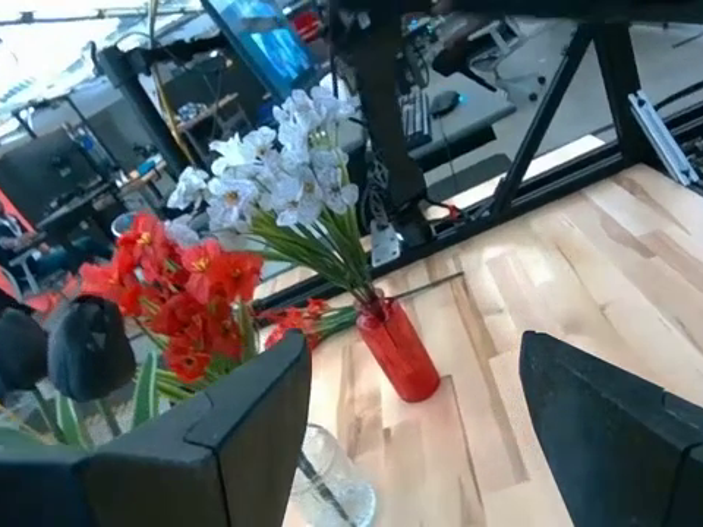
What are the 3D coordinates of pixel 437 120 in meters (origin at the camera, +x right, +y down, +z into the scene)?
(0.210, -0.349, 1.154)

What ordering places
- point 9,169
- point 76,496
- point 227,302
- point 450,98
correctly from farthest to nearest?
point 9,169
point 450,98
point 227,302
point 76,496

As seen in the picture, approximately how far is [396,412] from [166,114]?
35.49 inches

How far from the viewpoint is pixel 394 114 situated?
2.094 ft

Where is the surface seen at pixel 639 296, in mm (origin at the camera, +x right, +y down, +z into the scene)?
(306, 35, 486)

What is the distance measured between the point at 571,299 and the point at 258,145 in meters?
0.386

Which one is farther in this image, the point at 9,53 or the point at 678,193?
the point at 9,53

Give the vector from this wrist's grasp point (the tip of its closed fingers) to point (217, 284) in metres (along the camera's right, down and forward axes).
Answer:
(-0.100, -0.007, 0.194)

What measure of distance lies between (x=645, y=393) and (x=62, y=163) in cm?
478.4

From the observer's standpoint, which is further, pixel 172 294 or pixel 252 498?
pixel 172 294

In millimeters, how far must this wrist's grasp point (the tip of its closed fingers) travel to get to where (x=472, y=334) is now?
480

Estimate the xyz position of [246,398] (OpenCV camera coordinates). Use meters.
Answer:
(-0.016, 0.021, 0.073)

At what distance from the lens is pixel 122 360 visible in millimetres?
220

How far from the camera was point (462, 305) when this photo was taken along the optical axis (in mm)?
625

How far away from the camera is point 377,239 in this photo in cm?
84.4

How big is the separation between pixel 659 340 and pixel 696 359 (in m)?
0.038

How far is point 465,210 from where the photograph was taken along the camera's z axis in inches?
31.06

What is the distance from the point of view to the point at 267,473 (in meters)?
0.077

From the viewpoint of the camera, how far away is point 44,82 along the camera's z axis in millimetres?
4761

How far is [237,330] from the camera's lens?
31.2 centimetres

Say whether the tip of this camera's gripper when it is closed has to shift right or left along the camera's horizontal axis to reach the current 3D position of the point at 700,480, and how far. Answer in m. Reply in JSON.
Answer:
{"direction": "right", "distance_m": 0.025}

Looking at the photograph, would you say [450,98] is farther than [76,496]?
Yes

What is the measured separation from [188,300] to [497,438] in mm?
305

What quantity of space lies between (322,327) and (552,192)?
1.346ft

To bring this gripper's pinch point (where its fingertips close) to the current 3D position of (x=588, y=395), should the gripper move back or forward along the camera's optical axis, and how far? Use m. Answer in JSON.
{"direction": "back", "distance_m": 0.033}

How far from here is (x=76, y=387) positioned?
0.207 metres

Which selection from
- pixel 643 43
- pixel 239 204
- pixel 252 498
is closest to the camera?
pixel 252 498
